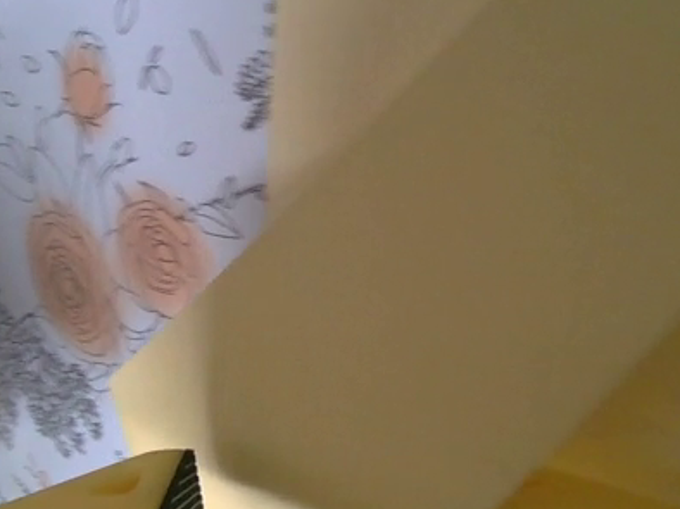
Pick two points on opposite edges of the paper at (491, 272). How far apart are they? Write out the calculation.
True span ≈ 3.8 cm
Opposite edges: (358, 140), (609, 389)
Apparent span = √((609 − 358)² + (389 − 140)²) = 354 px
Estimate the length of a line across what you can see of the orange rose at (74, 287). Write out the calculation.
True span ≈ 4.0 cm
Opposite edges: (49, 201), (94, 353)
Apparent span = √((94 − 49)² + (353 − 201)²) = 159 px
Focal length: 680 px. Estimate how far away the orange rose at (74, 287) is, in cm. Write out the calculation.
Depth = focal length × true span / apparent span = 680 × 4.0 / 159 = 17.1 cm
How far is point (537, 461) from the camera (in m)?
0.073
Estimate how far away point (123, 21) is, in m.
0.125
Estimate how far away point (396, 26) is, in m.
0.088
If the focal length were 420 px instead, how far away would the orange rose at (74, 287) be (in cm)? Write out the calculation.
Depth = focal length × true span / apparent span = 420 × 4.0 / 159 = 10.6 cm
